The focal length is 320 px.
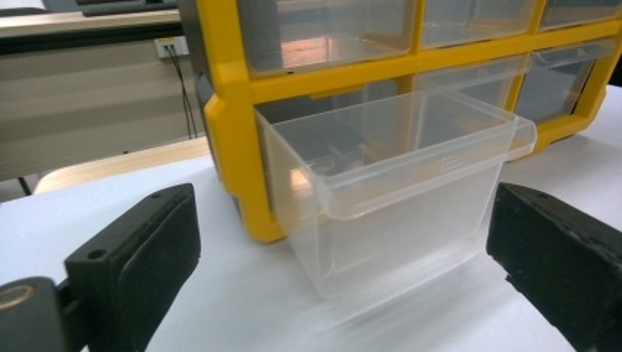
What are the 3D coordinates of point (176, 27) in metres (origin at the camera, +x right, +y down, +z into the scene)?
(-0.531, -0.593, 1.261)

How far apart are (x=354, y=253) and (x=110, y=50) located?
1426 mm

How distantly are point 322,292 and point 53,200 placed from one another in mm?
269

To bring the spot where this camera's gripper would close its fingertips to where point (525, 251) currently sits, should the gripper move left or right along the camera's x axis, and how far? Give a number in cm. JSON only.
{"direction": "right", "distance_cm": 4.4}

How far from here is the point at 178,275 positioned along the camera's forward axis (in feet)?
0.260

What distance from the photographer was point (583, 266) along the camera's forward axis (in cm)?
6.5

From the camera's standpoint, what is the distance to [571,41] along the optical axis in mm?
269

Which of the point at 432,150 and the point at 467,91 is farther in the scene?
the point at 467,91

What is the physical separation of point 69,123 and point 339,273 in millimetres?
1521

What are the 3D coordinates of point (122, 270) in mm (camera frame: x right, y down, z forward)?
(-36, 18, 60)

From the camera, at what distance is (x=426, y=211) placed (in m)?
0.170

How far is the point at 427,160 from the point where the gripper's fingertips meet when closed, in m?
0.046

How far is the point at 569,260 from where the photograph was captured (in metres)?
0.067

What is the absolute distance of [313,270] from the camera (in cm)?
17.5

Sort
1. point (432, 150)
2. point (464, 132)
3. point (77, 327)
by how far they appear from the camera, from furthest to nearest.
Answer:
point (464, 132) > point (432, 150) > point (77, 327)

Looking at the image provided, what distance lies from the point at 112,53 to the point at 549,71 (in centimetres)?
141.9

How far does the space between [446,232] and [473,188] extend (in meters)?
0.032

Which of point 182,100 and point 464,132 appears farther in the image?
point 182,100

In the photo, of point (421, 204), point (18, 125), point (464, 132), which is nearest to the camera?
point (421, 204)

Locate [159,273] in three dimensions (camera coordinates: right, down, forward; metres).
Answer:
(-0.034, 0.022, 0.071)

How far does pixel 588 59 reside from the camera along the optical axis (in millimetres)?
286

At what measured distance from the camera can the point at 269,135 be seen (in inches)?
6.57

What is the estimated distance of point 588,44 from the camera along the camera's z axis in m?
0.282

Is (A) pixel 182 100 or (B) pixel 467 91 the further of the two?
(A) pixel 182 100

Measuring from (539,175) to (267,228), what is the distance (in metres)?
0.255

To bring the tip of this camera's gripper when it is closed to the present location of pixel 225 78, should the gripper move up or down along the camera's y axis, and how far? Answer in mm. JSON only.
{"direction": "up", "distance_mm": 56}

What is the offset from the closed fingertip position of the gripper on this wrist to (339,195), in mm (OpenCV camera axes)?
(0, 1, 6)
